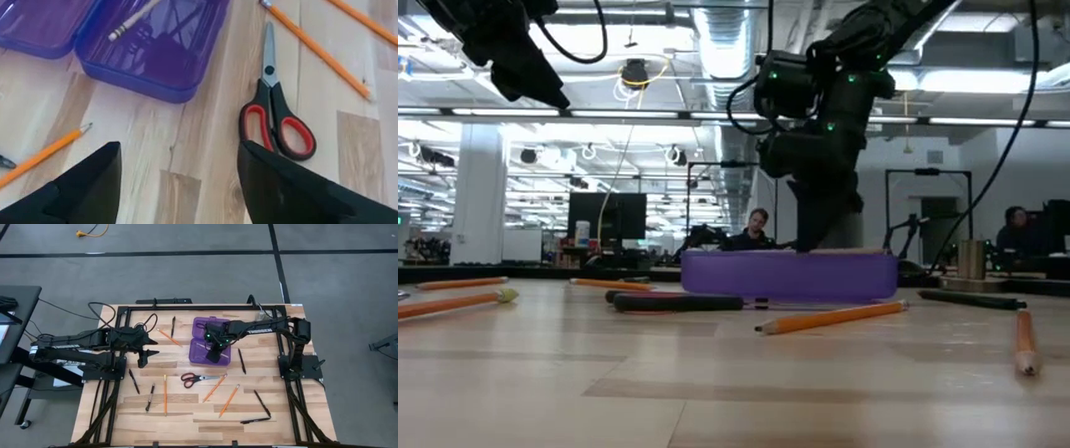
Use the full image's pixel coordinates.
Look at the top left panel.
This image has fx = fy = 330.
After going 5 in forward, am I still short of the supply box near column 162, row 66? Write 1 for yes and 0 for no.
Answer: 1
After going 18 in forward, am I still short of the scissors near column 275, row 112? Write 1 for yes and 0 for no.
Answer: 0
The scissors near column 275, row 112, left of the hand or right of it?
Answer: right
